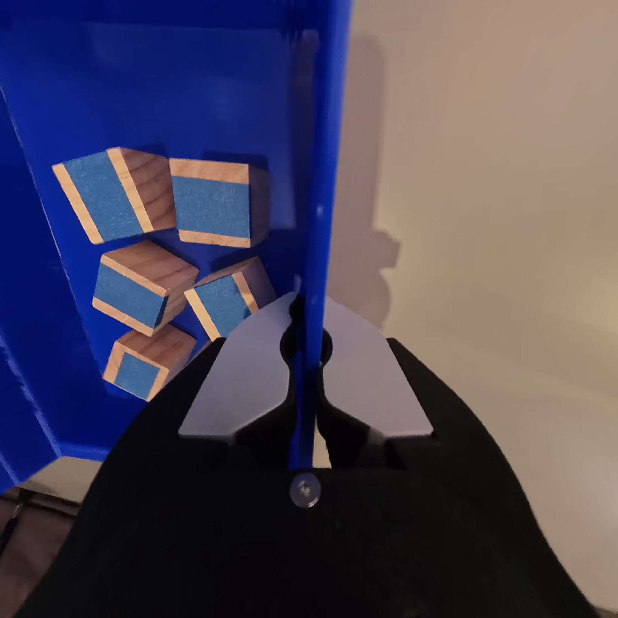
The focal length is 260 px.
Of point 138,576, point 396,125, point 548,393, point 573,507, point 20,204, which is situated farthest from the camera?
point 573,507

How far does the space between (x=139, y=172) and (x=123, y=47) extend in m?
0.068

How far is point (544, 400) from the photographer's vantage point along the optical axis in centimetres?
20.1

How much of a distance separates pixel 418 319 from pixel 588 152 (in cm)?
12.3

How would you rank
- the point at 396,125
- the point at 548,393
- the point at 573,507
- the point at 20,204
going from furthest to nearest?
1. the point at 573,507
2. the point at 548,393
3. the point at 20,204
4. the point at 396,125

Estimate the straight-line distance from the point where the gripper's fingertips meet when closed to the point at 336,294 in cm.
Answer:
4.3

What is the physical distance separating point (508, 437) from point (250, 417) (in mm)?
252

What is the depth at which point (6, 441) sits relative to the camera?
17.7cm

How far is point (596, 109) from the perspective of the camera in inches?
5.11

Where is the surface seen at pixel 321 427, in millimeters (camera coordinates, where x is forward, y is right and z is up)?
(77, 4, -35)

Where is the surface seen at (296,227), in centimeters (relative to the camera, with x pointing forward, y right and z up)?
(16.0, -0.8, 5.0)

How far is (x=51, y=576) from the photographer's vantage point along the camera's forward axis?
0.141 ft

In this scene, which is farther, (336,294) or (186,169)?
(336,294)

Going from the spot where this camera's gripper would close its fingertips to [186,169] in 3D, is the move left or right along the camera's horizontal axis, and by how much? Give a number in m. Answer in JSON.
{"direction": "left", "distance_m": 0.055}

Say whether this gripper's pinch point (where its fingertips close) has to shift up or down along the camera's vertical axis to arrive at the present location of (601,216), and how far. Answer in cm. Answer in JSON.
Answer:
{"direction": "up", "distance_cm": 4.7}

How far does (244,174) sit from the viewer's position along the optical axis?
11.7cm

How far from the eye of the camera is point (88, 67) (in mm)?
137

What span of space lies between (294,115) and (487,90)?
0.322 feet

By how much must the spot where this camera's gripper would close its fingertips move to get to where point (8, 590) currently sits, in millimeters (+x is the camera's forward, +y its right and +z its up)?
(156, -348, -333)

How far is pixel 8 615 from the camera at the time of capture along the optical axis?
288 mm

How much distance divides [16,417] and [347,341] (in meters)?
0.242

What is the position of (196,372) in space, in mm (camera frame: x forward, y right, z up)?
(82, -35, -20)

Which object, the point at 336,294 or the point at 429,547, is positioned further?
the point at 336,294

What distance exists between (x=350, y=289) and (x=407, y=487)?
0.139 meters

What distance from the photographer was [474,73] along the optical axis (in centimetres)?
12.9

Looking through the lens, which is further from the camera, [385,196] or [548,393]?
[548,393]

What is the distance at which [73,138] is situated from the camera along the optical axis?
0.501 feet
